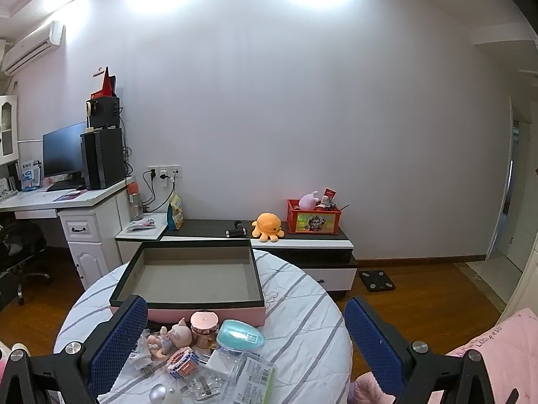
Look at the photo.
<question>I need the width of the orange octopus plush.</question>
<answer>~15.4 centimetres</answer>
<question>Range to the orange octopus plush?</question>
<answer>~136.4 centimetres</answer>
